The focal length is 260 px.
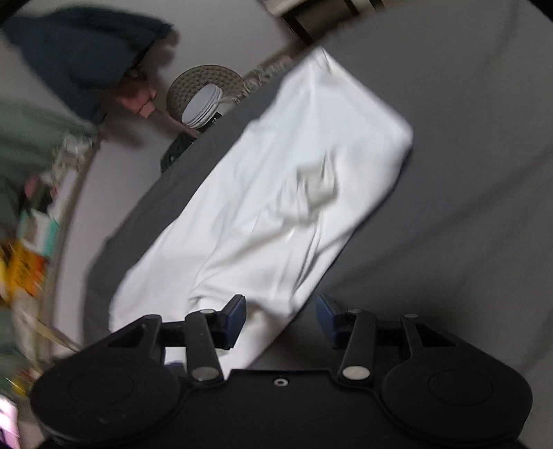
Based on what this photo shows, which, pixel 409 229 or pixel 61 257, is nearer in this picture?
pixel 409 229

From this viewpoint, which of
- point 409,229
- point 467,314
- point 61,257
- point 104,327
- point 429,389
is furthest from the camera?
point 61,257

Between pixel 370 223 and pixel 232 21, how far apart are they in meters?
1.38

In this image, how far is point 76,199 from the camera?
80.1 cm

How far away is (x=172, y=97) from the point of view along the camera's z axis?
47.69 inches

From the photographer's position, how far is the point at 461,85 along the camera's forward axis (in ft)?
0.46

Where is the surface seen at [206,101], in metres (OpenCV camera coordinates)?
(-0.347, -0.637, 1.025)

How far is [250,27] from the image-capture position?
3.239 ft

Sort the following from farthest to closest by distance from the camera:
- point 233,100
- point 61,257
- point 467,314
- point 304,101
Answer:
1. point 233,100
2. point 61,257
3. point 304,101
4. point 467,314

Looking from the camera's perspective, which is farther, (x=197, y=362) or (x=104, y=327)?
(x=104, y=327)

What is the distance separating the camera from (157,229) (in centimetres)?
39.1

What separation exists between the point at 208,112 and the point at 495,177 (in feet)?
3.75

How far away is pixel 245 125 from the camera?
1.040 ft

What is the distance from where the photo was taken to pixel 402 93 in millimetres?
174

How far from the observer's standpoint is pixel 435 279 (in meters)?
0.13

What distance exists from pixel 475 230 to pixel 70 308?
1034 mm

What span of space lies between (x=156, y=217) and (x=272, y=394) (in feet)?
1.37

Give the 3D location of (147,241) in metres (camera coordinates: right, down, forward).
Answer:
(-0.234, 0.003, 0.404)

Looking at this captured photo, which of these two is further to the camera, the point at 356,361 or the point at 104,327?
the point at 104,327

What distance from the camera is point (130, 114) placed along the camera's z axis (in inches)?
45.51

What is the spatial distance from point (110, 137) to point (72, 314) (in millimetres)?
889

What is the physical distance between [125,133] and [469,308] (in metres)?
1.52

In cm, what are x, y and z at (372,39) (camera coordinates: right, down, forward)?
(10.3, -22.6, 21.0)
